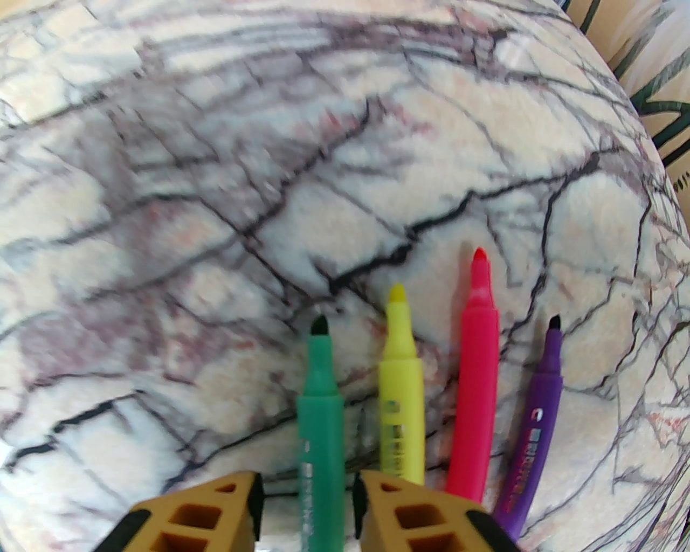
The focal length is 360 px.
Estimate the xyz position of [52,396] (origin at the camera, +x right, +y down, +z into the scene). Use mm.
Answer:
(-103, 47, 110)

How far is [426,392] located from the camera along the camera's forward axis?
0.404 feet

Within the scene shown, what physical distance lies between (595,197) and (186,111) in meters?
0.23

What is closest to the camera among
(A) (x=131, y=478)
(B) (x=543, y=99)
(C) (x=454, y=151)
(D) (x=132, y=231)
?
(A) (x=131, y=478)

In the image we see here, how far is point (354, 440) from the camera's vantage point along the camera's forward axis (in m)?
0.12

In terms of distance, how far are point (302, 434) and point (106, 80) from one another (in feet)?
0.64

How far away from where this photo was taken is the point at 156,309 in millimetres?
123

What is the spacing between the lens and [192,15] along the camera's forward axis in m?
0.17

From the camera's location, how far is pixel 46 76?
15.0cm

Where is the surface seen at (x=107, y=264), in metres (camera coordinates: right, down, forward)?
(-0.079, -0.006, 0.125)

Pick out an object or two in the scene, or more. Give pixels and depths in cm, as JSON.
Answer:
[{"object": "green pen", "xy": [320, 409], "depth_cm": 10.7}]

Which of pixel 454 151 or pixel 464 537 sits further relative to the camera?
pixel 454 151

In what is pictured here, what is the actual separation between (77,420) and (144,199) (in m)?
0.09

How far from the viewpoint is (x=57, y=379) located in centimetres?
11.2

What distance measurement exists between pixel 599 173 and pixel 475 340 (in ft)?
0.52

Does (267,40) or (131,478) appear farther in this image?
(267,40)

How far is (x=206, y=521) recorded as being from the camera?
0.214 feet

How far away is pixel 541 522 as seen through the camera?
110mm
